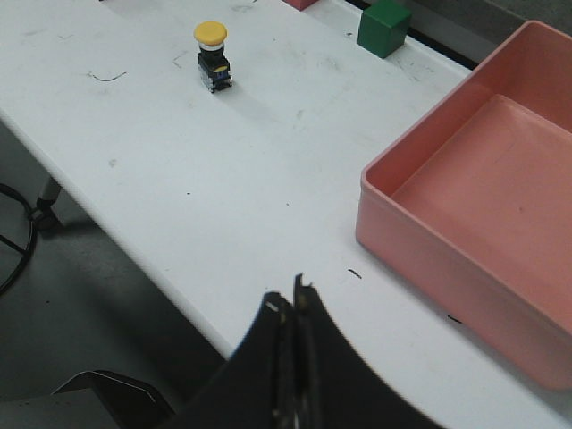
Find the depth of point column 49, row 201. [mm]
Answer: 1267 millimeters
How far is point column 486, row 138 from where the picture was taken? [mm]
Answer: 524 millimeters
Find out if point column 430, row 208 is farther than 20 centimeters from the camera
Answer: Yep
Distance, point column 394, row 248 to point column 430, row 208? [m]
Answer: 0.097 meters
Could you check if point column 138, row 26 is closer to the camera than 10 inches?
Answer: Nope
